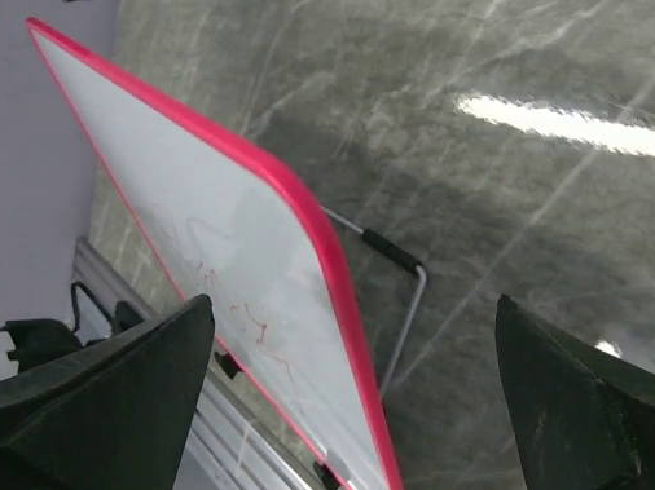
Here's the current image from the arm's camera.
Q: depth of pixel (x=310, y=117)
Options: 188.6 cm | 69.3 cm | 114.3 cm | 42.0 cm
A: 42.0 cm
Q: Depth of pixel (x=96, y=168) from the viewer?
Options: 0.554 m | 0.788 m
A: 0.788 m
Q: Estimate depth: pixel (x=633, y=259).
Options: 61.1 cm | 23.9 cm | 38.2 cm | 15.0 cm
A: 23.9 cm
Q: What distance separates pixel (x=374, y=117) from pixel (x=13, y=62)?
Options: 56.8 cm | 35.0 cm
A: 56.8 cm
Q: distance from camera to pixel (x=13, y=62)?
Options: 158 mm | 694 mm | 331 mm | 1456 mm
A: 694 mm
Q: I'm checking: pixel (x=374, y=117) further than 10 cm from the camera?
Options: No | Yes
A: Yes
